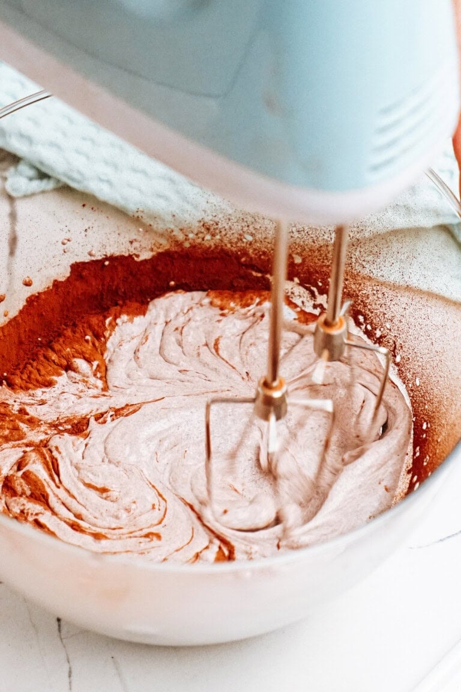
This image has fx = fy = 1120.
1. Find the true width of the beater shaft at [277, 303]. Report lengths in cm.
0.5 cm
